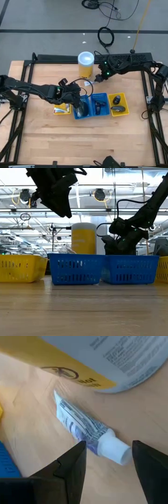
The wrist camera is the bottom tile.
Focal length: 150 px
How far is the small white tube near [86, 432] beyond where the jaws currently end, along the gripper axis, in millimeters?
The small white tube near [86, 432]: 31 millimeters.
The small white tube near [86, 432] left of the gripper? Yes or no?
Yes.
